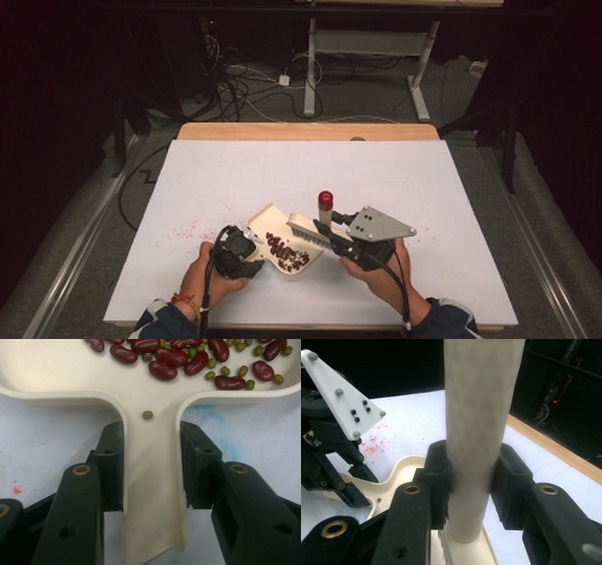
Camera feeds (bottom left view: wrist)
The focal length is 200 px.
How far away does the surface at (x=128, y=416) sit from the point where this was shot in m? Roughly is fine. 0.10
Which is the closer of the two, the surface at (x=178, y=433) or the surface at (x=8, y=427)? surface at (x=178, y=433)
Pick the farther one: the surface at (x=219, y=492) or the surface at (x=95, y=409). surface at (x=95, y=409)
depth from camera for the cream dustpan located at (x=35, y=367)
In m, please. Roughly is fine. 0.10
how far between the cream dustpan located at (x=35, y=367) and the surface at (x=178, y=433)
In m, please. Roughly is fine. 0.08
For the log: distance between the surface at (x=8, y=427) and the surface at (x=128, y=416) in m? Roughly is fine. 0.07
